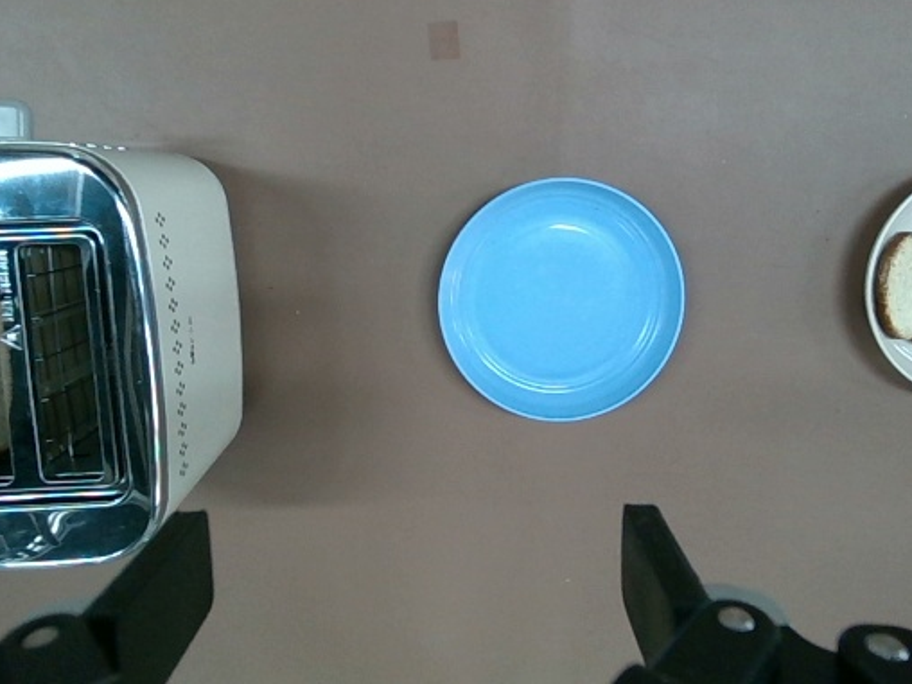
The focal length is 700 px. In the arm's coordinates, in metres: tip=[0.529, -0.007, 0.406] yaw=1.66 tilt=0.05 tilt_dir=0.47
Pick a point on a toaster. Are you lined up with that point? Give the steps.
Toaster: at (97, 243)
Where the gripper would land: (443, 272)
Error right in the image ≈ -0.190 m
Error up in the image ≈ 0.044 m
Image right, in the arm's axes = (cos(yaw), sin(yaw)) = (cos(1.66), sin(1.66)) = (-0.089, 0.996)
Image up, in the arm's axes = (-sin(yaw), cos(yaw)) = (-0.996, -0.089)
Move = error right × image right + error up × image up = -0.190 × (-0.089, 0.996) + 0.044 × (-0.996, -0.089) = (-0.027, -0.193) m
Target = tip + move = (0.529, -0.007) + (-0.027, -0.193) = (0.502, -0.200) m
Length of the move = √((-0.027)² + (-0.193)²) = 0.195 m
Lined up (within 0.02 m)? 0.195 ≥ 0.02, so no
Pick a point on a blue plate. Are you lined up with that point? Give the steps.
Blue plate: at (561, 284)
Where the gripper would land: (443, 272)
Error right in the image ≈ 0.096 m
Error up in the image ≈ -0.014 m
Image right, in the arm's axes = (cos(yaw), sin(yaw)) = (cos(1.66), sin(1.66)) = (-0.089, 0.996)
Image up, in the arm's axes = (-sin(yaw), cos(yaw)) = (-0.996, -0.089)
Move = error right × image right + error up × image up = 0.096 × (-0.089, 0.996) + (-0.014) × (-0.996, -0.089) = (0.005, 0.097) m
Target = tip + move = (0.529, -0.007) + (0.005, 0.097) = (0.534, 0.090) m
Length of the move = √(0.005² + 0.097²) = 0.097 m
Lined up (within 0.02 m)? 0.097 ≥ 0.02, so no
